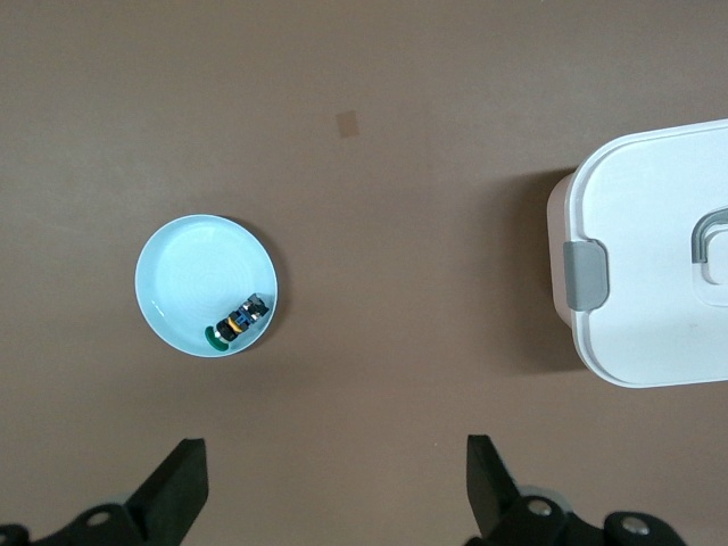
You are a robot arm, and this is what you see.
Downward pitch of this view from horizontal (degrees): 81
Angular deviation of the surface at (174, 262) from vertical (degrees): 90
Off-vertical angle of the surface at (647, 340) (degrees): 89
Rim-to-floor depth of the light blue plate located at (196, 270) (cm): 1.5
